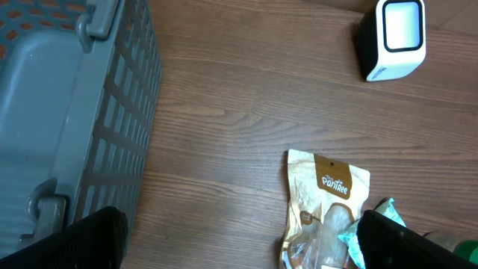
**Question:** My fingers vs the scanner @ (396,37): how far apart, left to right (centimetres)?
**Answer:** right: 26.0

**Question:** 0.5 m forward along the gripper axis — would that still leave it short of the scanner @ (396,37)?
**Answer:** no

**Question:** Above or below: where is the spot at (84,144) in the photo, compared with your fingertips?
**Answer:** above

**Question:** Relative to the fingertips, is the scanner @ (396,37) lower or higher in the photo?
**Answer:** higher

